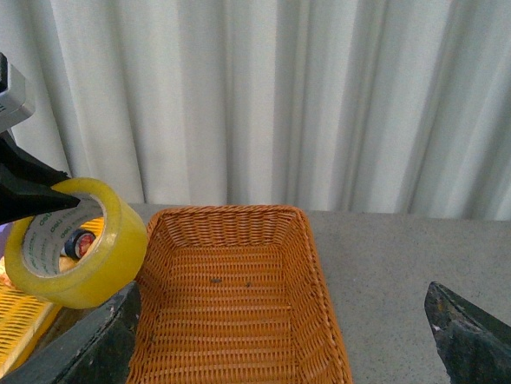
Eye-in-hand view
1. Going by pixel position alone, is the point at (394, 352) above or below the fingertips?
The point at (394, 352) appears below the fingertips in the 2D image.
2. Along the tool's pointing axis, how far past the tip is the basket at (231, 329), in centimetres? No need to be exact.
22 centimetres forward.
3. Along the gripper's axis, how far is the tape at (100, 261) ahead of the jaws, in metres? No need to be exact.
Something like 0.14 metres.
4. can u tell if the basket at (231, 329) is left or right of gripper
Left.
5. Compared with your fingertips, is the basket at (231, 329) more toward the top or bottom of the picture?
The basket at (231, 329) is nearer the bottom of the picture than the fingertips.
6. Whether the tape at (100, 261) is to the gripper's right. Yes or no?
no
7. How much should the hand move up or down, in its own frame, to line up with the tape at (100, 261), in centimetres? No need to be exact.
You'd move 10 centimetres down.
